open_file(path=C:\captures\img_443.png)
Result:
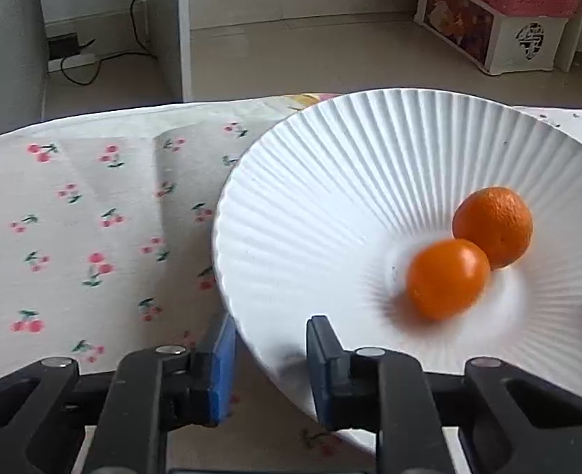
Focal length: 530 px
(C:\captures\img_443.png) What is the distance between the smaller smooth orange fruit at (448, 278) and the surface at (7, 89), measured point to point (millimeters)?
534 millimetres
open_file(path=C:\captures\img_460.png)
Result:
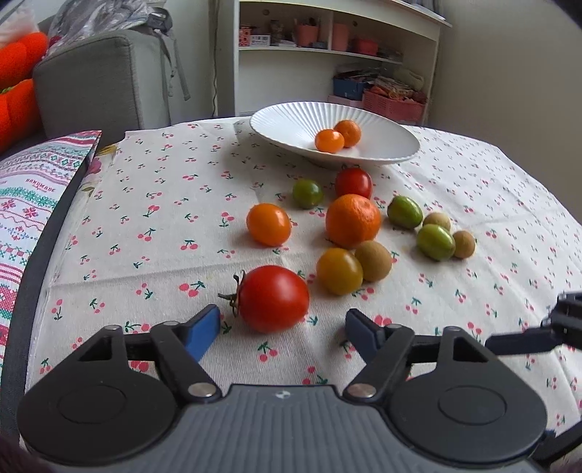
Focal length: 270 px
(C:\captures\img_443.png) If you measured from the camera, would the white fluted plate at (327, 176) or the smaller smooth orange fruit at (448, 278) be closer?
The smaller smooth orange fruit
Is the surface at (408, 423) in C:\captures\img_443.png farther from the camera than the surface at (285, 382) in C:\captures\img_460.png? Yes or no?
No
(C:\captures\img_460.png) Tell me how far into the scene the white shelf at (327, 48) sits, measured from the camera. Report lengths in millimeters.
964 millimetres
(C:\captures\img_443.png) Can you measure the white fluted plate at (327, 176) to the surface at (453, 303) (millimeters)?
78 millimetres
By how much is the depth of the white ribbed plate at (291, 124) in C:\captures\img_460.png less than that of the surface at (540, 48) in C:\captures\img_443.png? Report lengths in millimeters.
761 millimetres
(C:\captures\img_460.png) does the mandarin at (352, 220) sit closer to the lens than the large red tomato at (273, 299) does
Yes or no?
No
